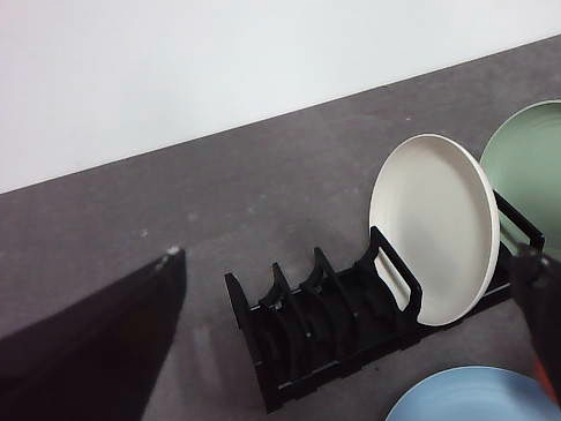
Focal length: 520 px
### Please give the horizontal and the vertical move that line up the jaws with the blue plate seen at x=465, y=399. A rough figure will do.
right 109 millimetres and down 316 millimetres

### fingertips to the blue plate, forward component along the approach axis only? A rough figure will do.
270 millimetres

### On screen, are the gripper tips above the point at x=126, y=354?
yes

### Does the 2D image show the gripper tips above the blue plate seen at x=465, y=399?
yes

